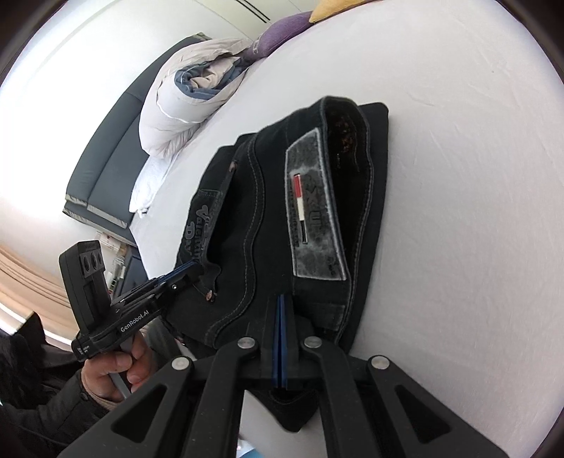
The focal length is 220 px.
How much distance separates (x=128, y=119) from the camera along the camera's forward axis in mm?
1071

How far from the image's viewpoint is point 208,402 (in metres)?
0.046

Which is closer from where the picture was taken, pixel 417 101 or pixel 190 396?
pixel 190 396

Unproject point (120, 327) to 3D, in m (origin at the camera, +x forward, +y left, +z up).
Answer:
(0.165, 0.164, -0.087)

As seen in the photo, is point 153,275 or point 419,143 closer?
point 419,143

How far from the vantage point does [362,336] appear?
0.099 metres

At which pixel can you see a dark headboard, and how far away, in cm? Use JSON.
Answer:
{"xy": [102, 169], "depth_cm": 104.6}

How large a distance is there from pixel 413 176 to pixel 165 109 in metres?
0.876

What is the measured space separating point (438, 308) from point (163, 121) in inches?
38.34

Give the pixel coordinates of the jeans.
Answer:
(282, 211)

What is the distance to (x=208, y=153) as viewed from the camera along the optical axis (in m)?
0.484

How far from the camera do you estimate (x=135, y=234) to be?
89.1 centimetres

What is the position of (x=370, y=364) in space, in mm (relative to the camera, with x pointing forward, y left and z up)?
(64, -33, -44)

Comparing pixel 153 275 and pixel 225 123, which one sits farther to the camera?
pixel 225 123

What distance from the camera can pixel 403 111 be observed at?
4.91 inches

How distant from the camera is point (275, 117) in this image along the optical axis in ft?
0.988

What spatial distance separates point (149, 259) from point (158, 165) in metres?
0.731

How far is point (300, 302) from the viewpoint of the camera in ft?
0.408
